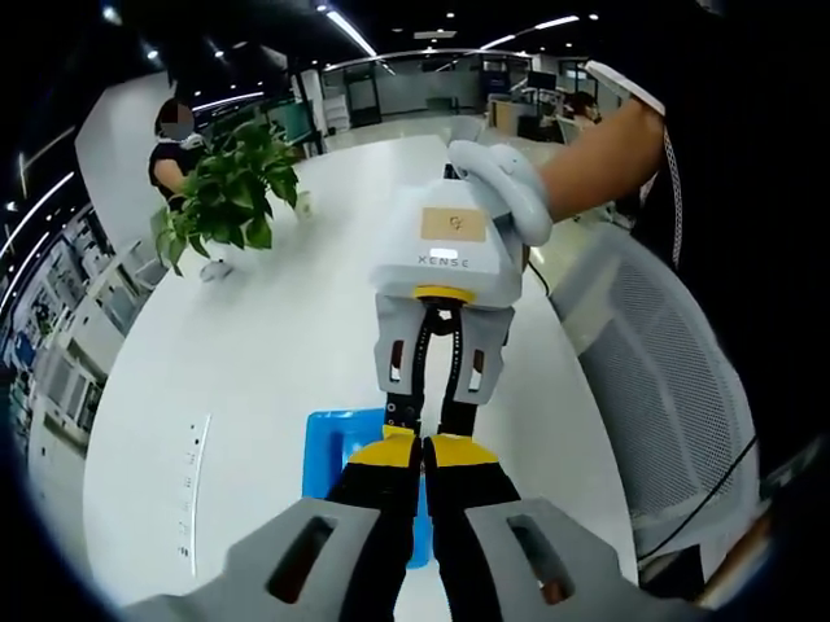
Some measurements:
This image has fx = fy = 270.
Which side edge of the image, left or right, would the plant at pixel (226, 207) reach if pushed sideways along the longest route out? Return JSON.
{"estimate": "right"}
Sorting the image centre and the plant by x ascending, which comes first, the object or the centre? Return JSON.
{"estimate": "the object"}
